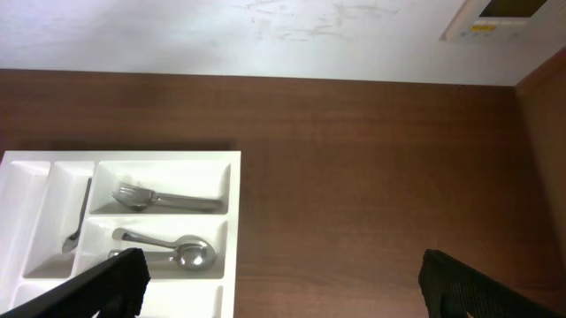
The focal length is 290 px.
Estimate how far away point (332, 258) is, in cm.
50.8
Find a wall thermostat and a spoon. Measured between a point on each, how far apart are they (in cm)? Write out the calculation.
Wall thermostat: pixel (496, 20), depth: about 46.6 cm
Spoon: pixel (193, 254), depth: about 49.8 cm
Difference in the image plane: about 64.1 cm
Depth difference = 49.8 - 46.6 = 3.2 cm
Distance = sqrt(difference in the image plane^2 + depth difference^2) = sqrt(64.1^2 + 3.2^2) = 64.2 cm
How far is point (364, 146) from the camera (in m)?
0.587
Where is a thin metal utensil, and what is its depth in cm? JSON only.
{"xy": [72, 241], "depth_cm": 51.2}
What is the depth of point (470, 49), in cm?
54.2
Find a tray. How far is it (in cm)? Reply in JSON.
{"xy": [44, 176], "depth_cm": 55.6}
